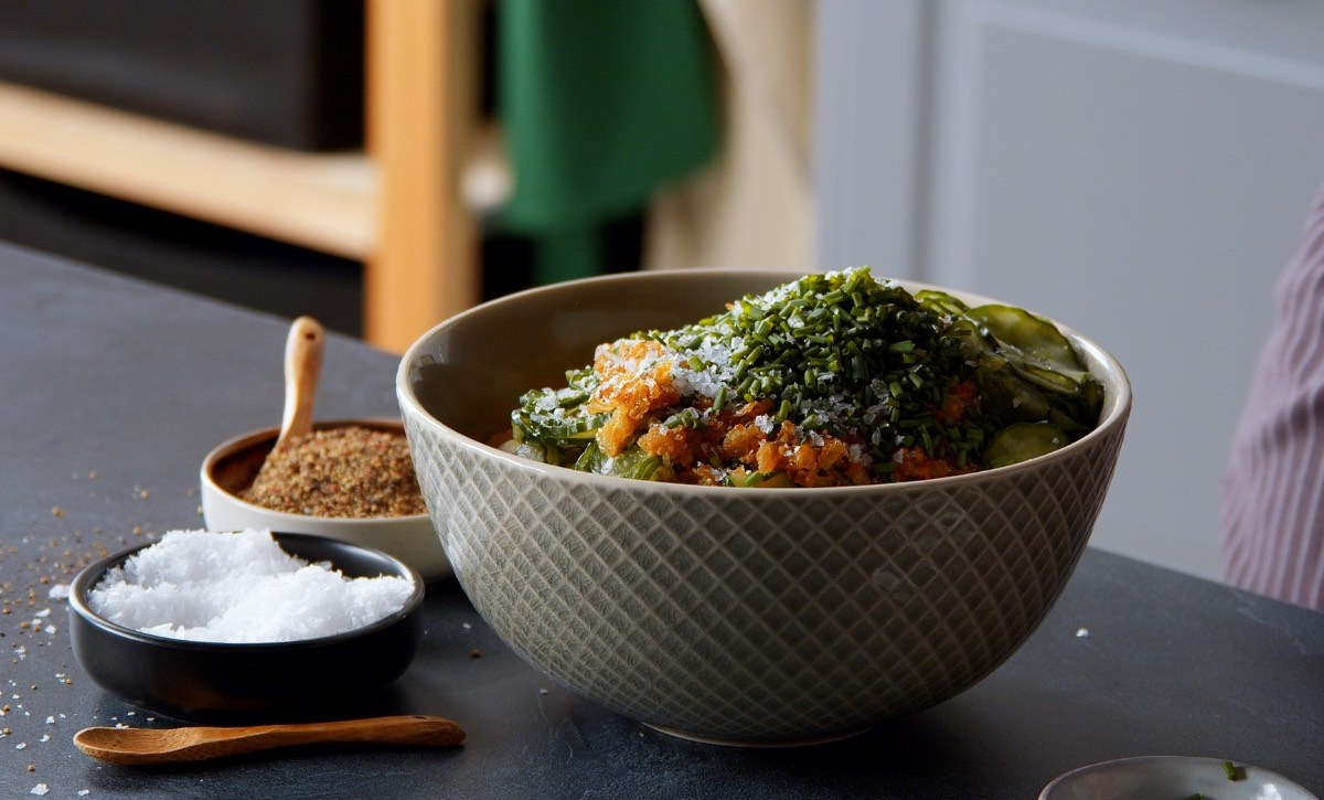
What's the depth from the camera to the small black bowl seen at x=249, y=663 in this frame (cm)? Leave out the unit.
65.6

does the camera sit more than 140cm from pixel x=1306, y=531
No.

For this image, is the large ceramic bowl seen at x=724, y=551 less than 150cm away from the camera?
Yes.

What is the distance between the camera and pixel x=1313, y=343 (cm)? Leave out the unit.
89.0

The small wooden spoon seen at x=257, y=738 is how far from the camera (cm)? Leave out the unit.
65.9

